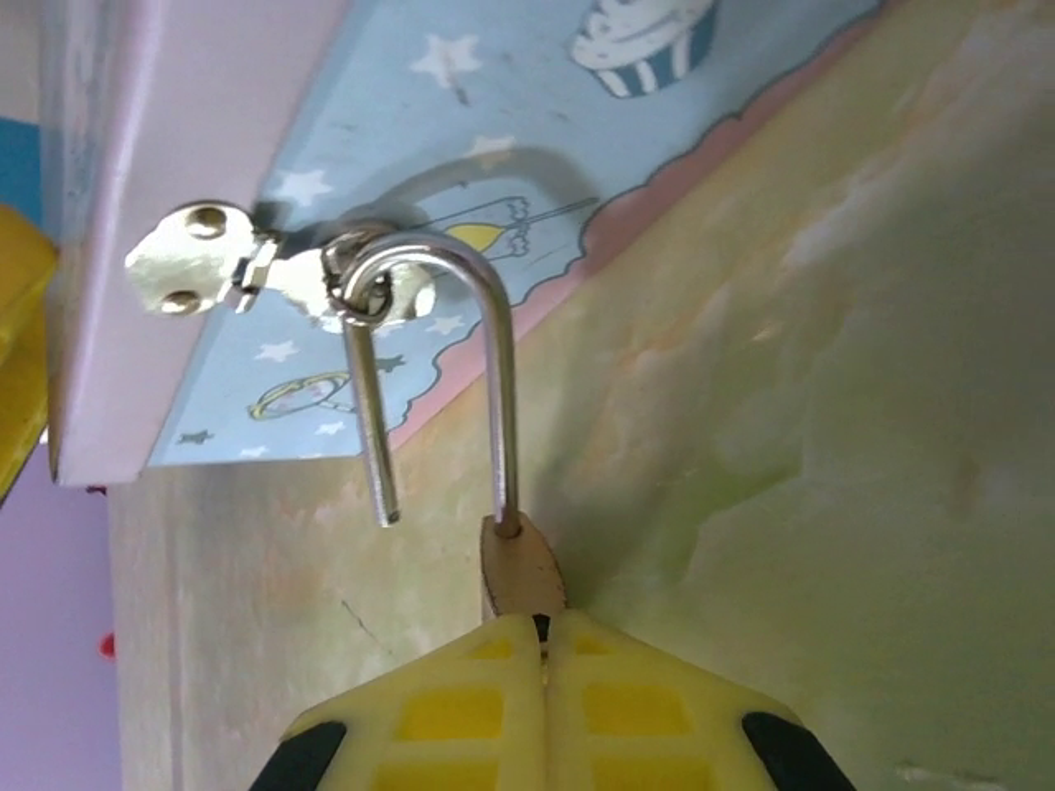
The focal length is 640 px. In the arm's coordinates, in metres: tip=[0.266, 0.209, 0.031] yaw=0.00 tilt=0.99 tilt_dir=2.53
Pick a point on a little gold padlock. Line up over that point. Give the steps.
Little gold padlock: pixel (521, 575)
Spot straight below the gripper: (644, 619)
Error right in the image: about -0.017 m
Error up in the image: about 0.006 m
Image right, in the arm's axes = (cos(yaw), sin(yaw)) = (cos(0.00), sin(0.00)) = (1.000, 0.000)
Image up, in the arm's axes = (-sin(yaw), cos(yaw)) = (0.000, 1.000)
Move = error right * image right + error up * image up = -0.017 * (1.000, 0.000) + 0.006 * (0.000, 1.000) = (-0.017, 0.006) m
Target = tip + move = (0.266, 0.209) + (-0.017, 0.006) = (0.249, 0.215) m
Distance to move = sqrt((-0.017)^2 + 0.006^2) = 0.018 m
Lined up already (within 0.02 m)? 0.018 < 0.02, so yes
